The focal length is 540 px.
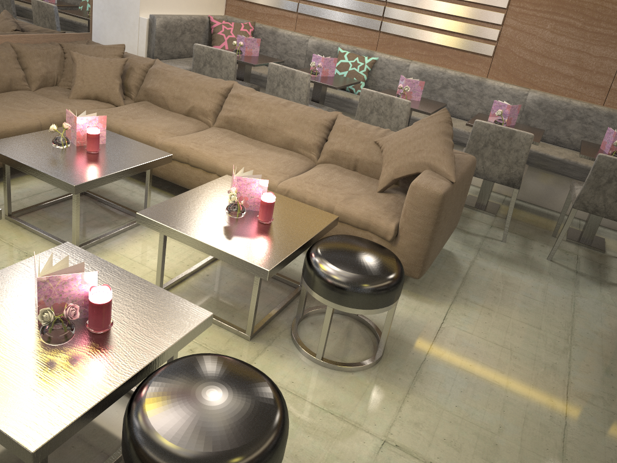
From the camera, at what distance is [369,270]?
83.8 inches

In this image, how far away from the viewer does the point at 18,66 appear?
3.49 meters

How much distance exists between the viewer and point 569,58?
439 cm

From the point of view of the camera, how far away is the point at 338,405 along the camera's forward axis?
208 cm

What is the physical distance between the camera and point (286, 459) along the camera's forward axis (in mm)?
1826

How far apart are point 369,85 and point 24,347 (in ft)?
13.7

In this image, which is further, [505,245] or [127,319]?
[505,245]

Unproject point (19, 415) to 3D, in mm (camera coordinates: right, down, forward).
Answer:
(-671, 425, 1293)

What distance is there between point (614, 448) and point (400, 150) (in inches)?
64.0

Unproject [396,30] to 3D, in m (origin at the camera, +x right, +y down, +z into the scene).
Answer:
(0.83, -1.88, 4.92)

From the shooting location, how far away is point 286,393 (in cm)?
209

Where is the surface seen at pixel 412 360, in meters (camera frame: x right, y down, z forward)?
(0.45, 0.56, 2.39)

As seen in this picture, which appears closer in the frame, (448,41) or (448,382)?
(448,382)

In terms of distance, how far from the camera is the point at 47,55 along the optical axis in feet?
12.0

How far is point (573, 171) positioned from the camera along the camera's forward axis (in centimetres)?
415

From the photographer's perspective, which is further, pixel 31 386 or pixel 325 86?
pixel 325 86

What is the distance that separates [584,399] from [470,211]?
1917 mm

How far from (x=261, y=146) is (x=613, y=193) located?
84.7 inches

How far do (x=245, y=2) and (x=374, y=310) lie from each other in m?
4.45

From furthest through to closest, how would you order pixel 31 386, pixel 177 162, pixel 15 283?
pixel 177 162 > pixel 15 283 > pixel 31 386

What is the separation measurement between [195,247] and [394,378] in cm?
98

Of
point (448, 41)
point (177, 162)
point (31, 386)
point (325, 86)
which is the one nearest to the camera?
point (31, 386)

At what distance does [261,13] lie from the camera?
5496 mm
